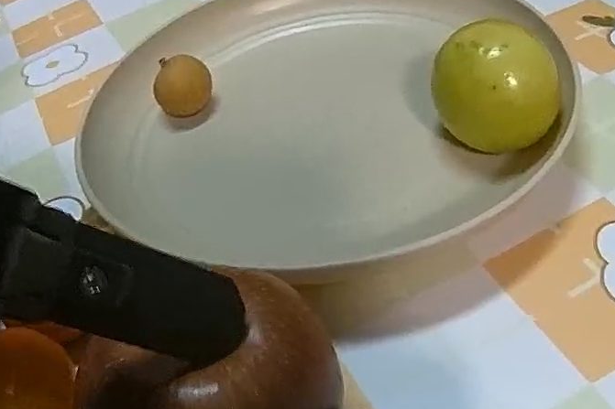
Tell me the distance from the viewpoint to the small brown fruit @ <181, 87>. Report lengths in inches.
11.2 in

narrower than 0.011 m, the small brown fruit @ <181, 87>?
no

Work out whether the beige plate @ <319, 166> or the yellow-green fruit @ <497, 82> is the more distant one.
the beige plate

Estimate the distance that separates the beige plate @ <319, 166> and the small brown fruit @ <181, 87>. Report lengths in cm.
7.2 cm

